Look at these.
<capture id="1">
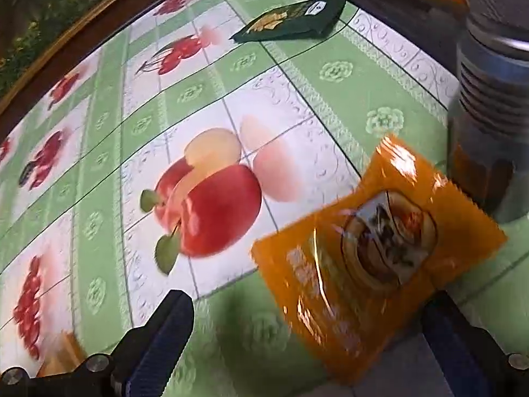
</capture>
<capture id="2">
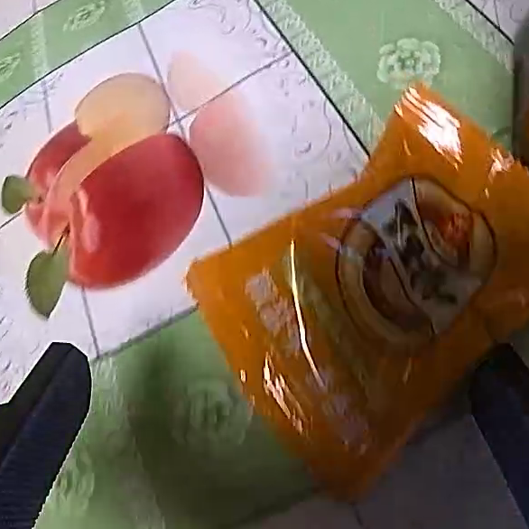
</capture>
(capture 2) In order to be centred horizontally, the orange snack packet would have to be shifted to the left.
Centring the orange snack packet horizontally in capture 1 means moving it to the left.
